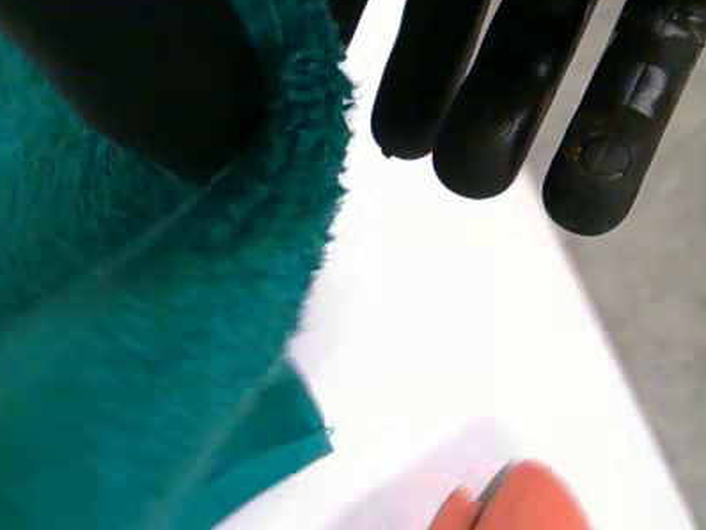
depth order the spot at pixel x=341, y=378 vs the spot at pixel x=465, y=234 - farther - the spot at pixel x=465, y=234
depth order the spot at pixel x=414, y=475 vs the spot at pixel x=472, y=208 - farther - the spot at pixel x=472, y=208
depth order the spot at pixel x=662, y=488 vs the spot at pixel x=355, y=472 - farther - the spot at pixel x=662, y=488
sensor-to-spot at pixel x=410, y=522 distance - 0.424 m
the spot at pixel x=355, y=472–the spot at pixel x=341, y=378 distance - 0.054 m
